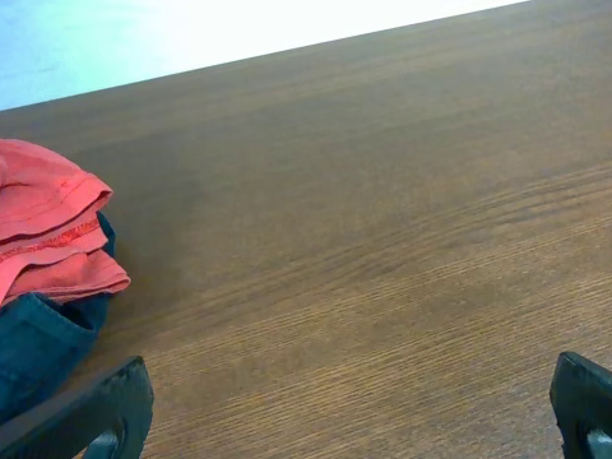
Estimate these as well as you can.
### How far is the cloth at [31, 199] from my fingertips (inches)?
roughly 9.1 in

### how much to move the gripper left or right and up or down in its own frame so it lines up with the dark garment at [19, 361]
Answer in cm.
It's 16.0 cm left and 7.1 cm down in the gripper's frame.

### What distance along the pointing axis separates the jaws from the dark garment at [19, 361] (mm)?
Approximately 78 mm.

